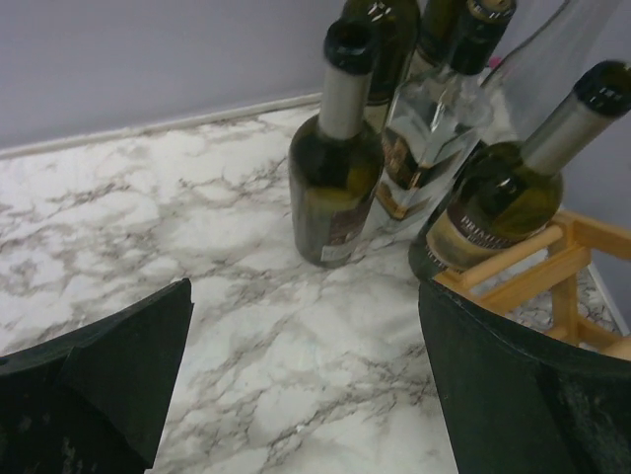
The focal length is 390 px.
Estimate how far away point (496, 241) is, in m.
0.299
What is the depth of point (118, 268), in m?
0.446
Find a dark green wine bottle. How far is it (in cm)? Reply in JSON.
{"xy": [392, 19], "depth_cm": 32.4}
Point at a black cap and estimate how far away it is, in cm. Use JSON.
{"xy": [603, 88], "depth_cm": 18.9}
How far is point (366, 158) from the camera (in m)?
0.273
